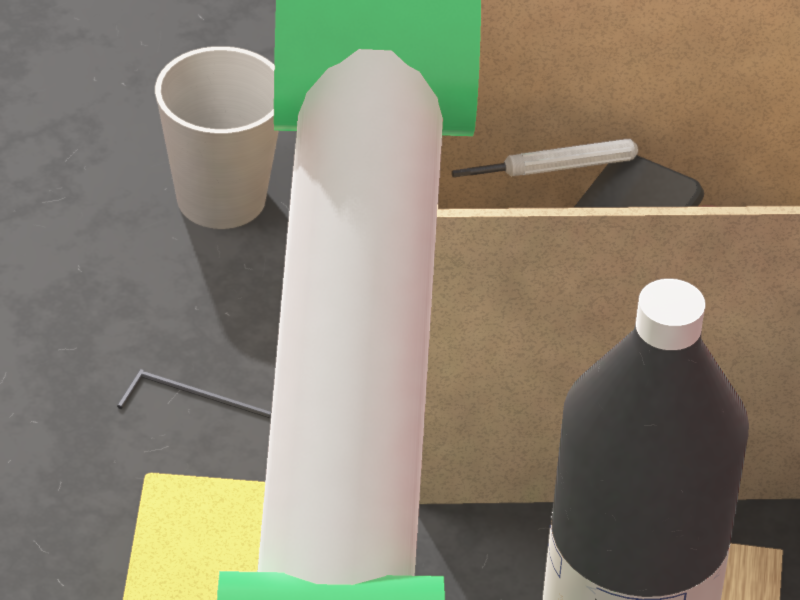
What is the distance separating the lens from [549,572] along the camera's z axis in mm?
1566

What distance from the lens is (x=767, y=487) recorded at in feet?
5.81

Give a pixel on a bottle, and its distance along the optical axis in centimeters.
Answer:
(648,464), 146.5 centimeters

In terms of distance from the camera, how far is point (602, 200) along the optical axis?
1803 mm

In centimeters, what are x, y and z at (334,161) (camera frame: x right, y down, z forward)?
(-2.1, -4.3, 99.7)

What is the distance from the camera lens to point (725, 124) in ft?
6.03

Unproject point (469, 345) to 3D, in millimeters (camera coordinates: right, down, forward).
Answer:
(37, 24, 1677)

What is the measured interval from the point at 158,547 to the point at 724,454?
0.35m

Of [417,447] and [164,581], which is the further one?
[164,581]

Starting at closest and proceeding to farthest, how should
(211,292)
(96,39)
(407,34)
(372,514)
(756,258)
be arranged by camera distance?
(372,514) → (407,34) → (756,258) → (211,292) → (96,39)

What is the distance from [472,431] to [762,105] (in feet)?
0.89

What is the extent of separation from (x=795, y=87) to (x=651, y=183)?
105 mm

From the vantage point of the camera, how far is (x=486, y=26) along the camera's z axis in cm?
177.6

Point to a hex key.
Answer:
(190, 390)

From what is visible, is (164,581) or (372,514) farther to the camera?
(164,581)

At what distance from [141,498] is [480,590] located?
0.19 meters

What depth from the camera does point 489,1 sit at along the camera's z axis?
1.76m

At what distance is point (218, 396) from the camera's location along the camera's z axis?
1813 millimetres

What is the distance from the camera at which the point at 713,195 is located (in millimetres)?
1878
